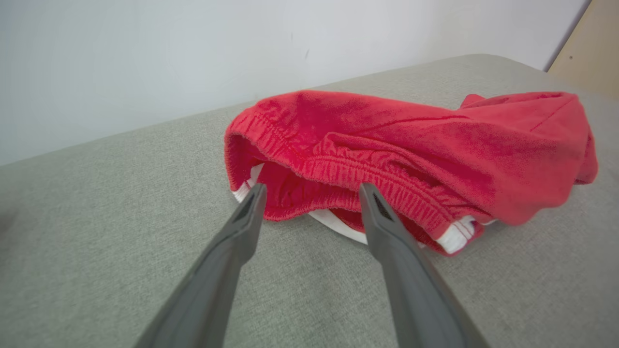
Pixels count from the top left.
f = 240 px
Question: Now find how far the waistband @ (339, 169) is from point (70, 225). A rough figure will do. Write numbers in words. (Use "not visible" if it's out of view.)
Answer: One hundred ninety-four millimetres

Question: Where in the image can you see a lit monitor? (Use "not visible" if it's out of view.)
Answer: not visible

